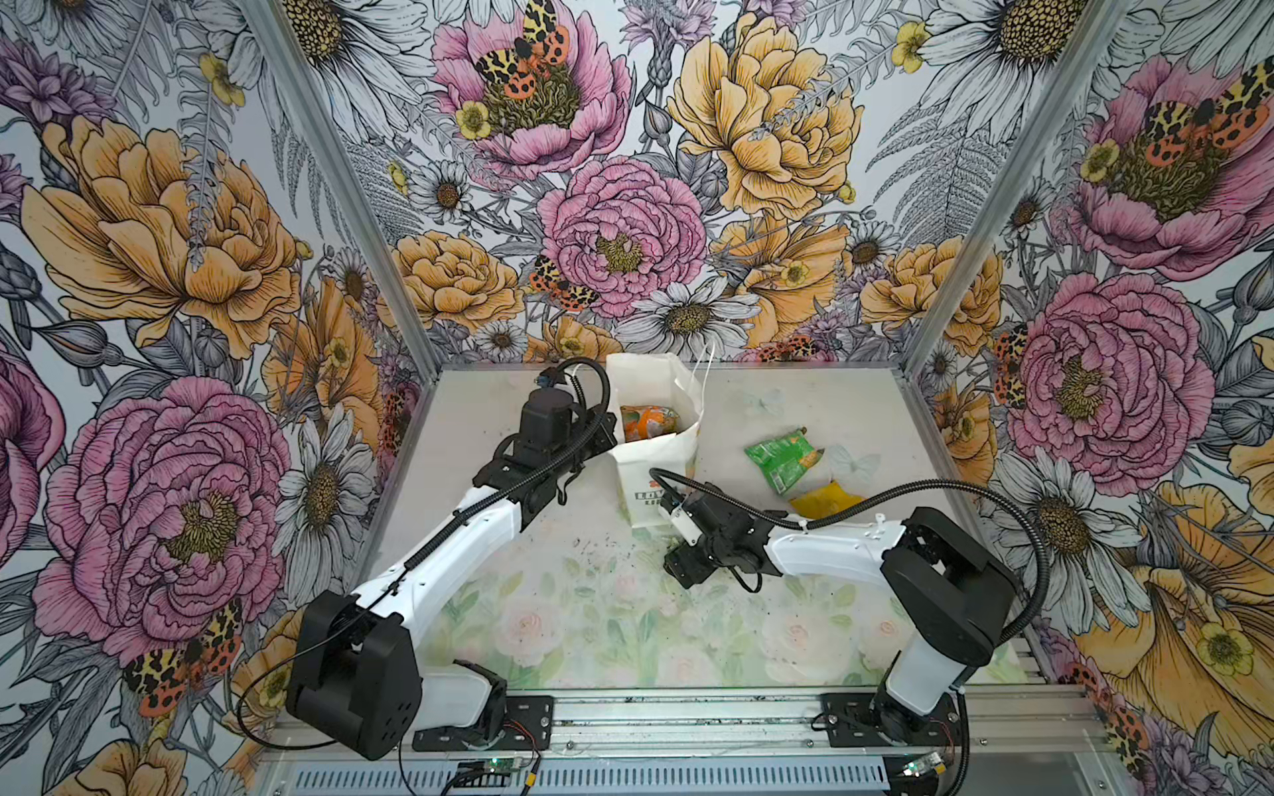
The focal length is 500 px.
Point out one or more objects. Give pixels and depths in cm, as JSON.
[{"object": "orange snack bag", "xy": [638, 422], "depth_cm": 96.2}, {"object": "aluminium front rail", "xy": [589, 724], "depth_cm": 76.9}]
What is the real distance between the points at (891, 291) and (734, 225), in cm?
40.0
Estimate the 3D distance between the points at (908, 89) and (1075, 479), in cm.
68.5
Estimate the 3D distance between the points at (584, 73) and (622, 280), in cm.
38.5
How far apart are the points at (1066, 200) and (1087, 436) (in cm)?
38.3
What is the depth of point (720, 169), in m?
0.915
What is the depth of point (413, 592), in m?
0.450
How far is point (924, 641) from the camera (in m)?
0.507
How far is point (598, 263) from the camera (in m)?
1.062
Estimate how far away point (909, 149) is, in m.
0.888
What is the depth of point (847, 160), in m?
0.907
